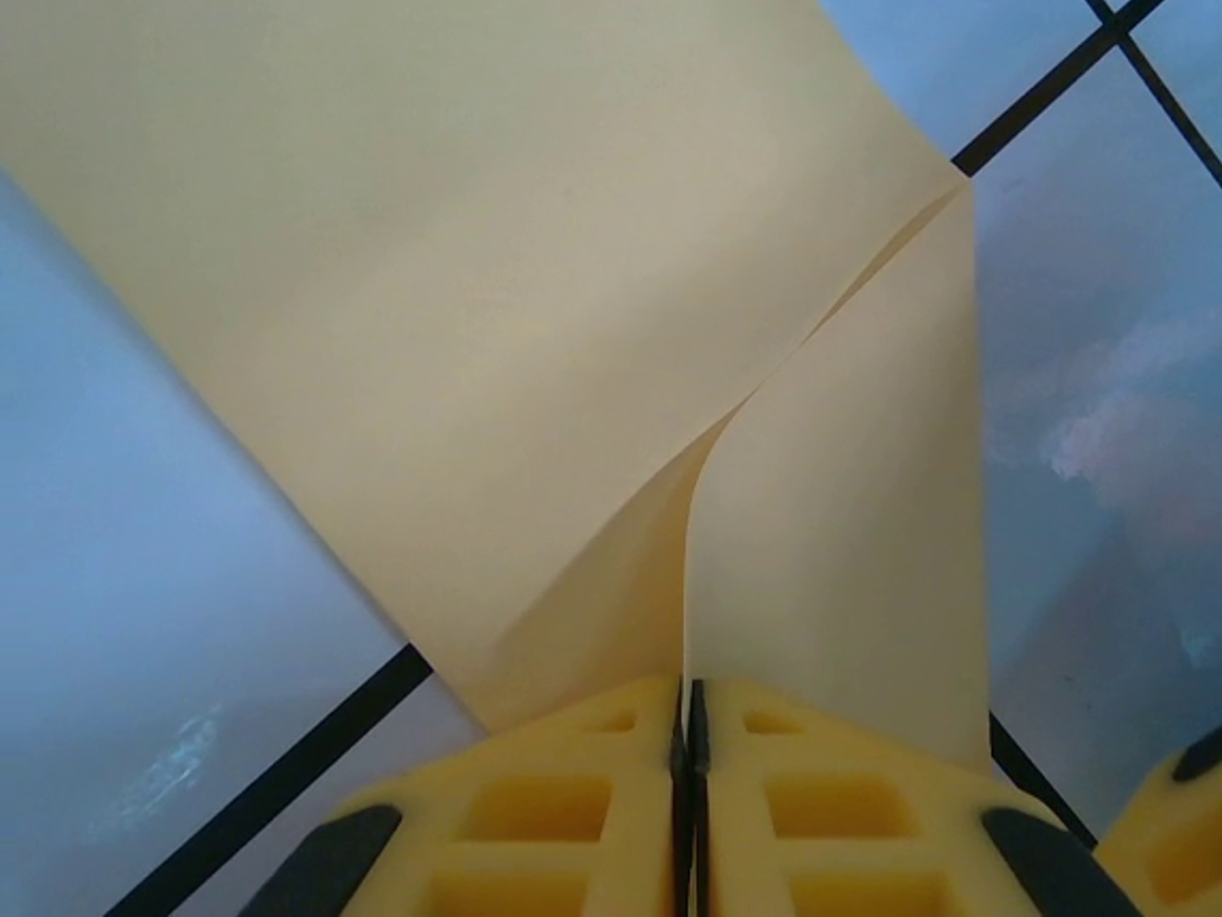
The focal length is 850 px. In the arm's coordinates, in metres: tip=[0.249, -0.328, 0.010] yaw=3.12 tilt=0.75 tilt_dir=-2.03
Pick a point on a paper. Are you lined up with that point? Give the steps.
Paper: pixel (477, 189)
Going straight down, the gripper lands at: (682, 713)
Offset right in the picture ~ -0.025 m
Offset up in the picture ~ 0.059 m
Picture right, in the arm's axes = (cos(yaw), sin(yaw)) = (cos(3.12), sin(3.12)) = (-1.000, 0.022)
Picture up, in the arm's axes = (-sin(yaw), cos(yaw)) = (-0.022, -1.000)
Move = offset right * picture right + offset up * picture up = -0.025 * (-1.000, 0.022) + 0.059 * (-0.022, -1.000) = (0.024, -0.060) m
Target = tip + move = (0.249, -0.328) + (0.024, -0.060) = (0.273, -0.388) m
Distance to move = sqrt(0.024**2 + (-0.060)**2) = 0.065 m
Lined up (within 0.02 m)? 0.065 >= 0.02, so no
